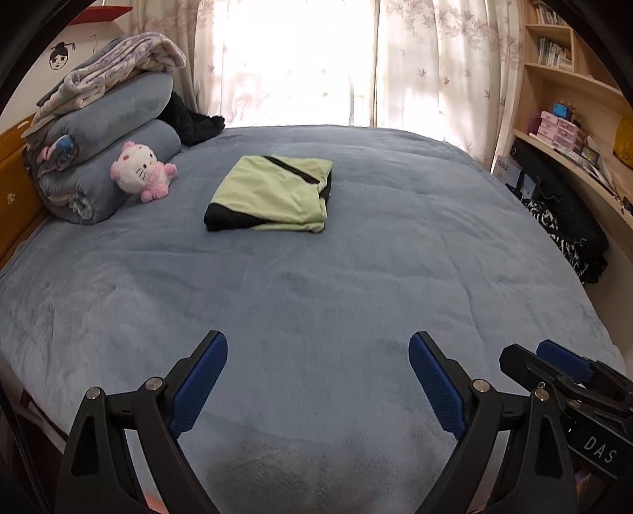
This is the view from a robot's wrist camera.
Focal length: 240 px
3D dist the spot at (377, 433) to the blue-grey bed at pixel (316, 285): 22.0cm
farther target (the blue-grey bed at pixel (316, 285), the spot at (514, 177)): the spot at (514, 177)
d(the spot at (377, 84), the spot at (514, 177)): 94.4cm
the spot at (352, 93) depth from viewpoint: 108.3cm
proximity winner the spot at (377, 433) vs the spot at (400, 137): the spot at (377, 433)
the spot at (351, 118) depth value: 118.7cm
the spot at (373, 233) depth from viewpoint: 45.8cm
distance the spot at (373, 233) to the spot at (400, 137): 90.7cm
